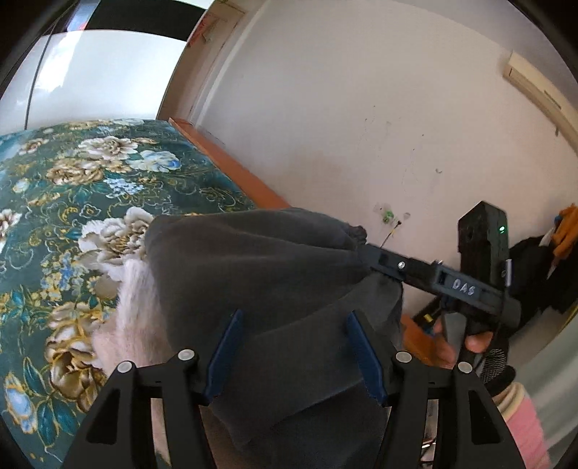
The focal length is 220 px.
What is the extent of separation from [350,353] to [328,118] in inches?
72.35

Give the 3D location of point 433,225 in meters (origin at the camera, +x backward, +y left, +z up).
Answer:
(-1.271, -0.950, 0.186)

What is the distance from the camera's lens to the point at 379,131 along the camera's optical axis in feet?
4.369

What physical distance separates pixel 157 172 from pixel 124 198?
0.585ft

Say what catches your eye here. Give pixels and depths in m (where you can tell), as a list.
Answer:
- dark grey fleece garment [260,274]: 0.128 m
- floral bed cover [72,188]
- wall [482,174]

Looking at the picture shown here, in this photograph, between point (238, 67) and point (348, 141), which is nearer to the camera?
point (348, 141)

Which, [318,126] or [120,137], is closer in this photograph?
[120,137]

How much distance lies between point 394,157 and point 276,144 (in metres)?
1.068

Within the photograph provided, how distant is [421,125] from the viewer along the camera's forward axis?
1140 mm

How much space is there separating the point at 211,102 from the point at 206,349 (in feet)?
10.630

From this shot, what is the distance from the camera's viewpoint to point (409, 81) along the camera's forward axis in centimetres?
107.0

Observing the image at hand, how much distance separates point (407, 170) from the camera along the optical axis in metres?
1.292

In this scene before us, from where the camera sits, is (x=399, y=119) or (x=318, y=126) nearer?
(x=399, y=119)

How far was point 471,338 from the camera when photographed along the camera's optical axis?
5.31 inches

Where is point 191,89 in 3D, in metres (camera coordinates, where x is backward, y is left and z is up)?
(-2.166, 1.377, 2.222)

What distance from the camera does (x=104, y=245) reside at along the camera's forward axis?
298mm

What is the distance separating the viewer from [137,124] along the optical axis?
75.8 centimetres

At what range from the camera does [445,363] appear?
154 millimetres
